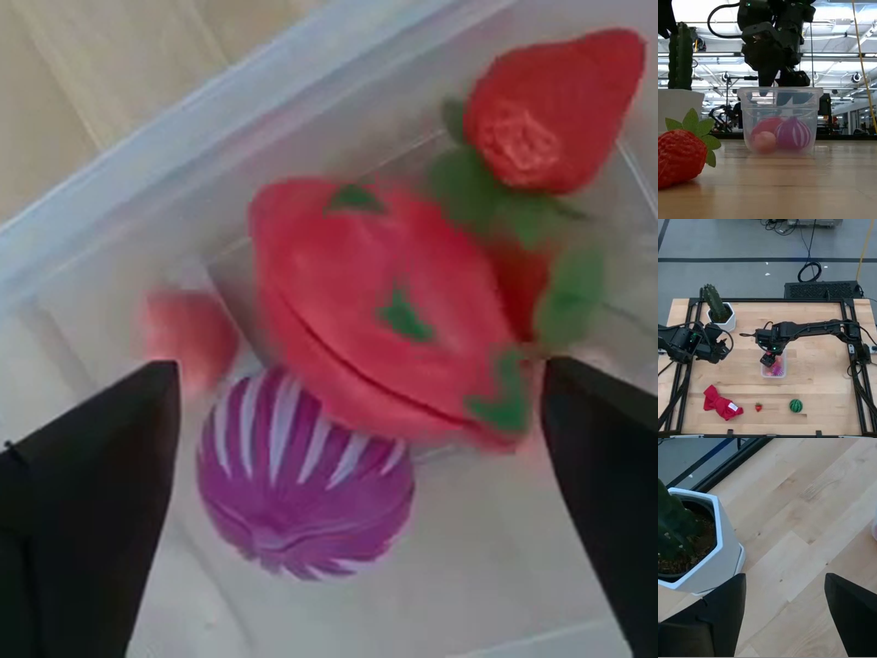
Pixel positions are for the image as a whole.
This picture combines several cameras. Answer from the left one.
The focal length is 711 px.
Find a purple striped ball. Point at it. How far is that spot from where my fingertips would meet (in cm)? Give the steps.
Where the fingertips would meet: at (358, 387), depth ≈ 10.9 cm
Purple striped ball: at (303, 465), depth ≈ 16.0 cm
Ahead = object depth − fingertip depth = 16.0 − 10.9 = 5.1 cm
Right of the fingertips ≈ -0.7 cm
Down from the fingertips ≈ 2.7 cm
Straight-line distance = √(ahead² + right² + down²) = √(5.1² + (-0.7)² + 2.7²) = 5.8 cm
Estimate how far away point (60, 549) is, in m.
0.065
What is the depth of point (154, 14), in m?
0.186
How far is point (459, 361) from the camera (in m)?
0.126
